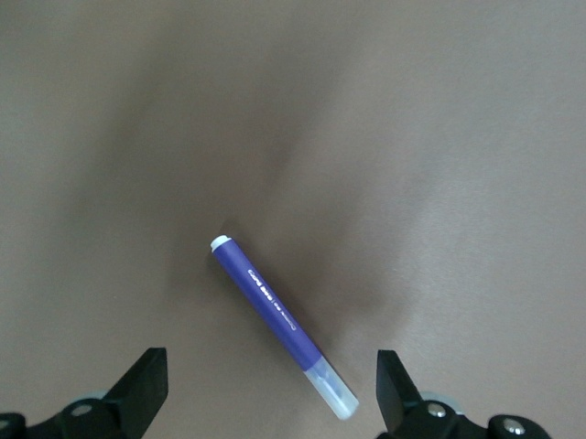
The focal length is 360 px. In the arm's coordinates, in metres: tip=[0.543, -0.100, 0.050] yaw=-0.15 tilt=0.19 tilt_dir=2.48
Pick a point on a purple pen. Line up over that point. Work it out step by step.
Purple pen: at (282, 324)
Where the gripper would land: (292, 327)
Gap right in the picture ≈ -0.005 m
Gap up in the picture ≈ 0.002 m
Picture right, in the arm's axes = (cos(yaw), sin(yaw)) = (cos(-0.15), sin(-0.15)) = (0.989, -0.149)
Picture up, in the arm's axes = (-sin(yaw), cos(yaw)) = (0.149, 0.989)
Move = gap right × picture right + gap up × picture up = -0.005 × (0.989, -0.149) + 0.002 × (0.149, 0.989) = (-0.005, 0.003) m
New position = tip + move = (0.543, -0.100) + (-0.005, 0.003) = (0.538, -0.097) m
Distance to move = √((-0.005)² + 0.003²) = 0.006 m
Lined up before the move (within 0.02 m)? 0.006 < 0.02, so yes
